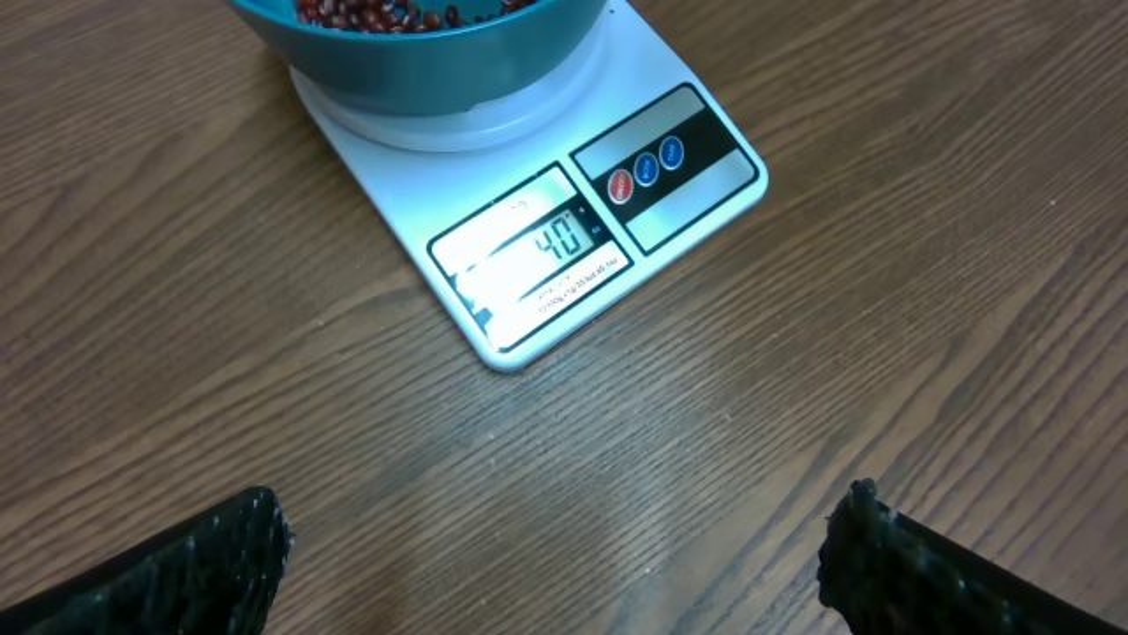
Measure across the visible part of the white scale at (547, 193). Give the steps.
True size ≈ 15.1 cm
Opposite edges: (393, 231), (662, 40)
Size in pixels = √((662 - 393)² + (231 - 40)²) = 330 px
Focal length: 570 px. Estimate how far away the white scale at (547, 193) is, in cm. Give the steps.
Depth = focal length × true size / size in pixels = 570 × 15.1 / 330 = 26.1 cm
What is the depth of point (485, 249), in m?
0.236
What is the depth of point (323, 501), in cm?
22.4
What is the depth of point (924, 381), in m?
0.247
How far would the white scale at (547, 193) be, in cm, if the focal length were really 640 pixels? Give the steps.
Depth = focal length × true size / size in pixels = 640 × 15.1 / 330 = 29.3 cm
